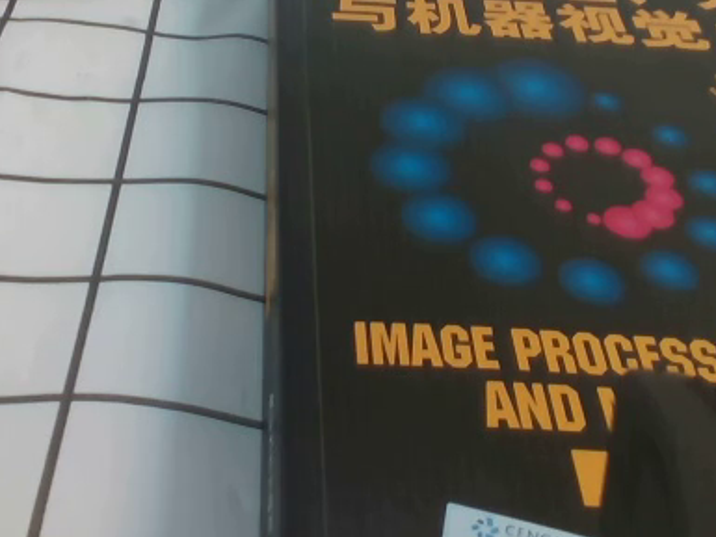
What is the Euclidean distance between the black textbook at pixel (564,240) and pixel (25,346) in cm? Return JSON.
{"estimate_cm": 13.4}
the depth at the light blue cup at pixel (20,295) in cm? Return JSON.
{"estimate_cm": null}
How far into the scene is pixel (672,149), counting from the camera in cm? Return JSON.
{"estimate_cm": 30.8}
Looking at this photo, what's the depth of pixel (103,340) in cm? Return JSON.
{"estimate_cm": 28.0}
